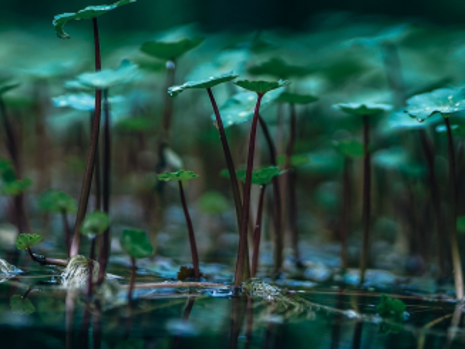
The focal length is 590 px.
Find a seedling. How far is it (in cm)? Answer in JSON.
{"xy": [98, 99], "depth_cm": 22.3}
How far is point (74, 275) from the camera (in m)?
0.206
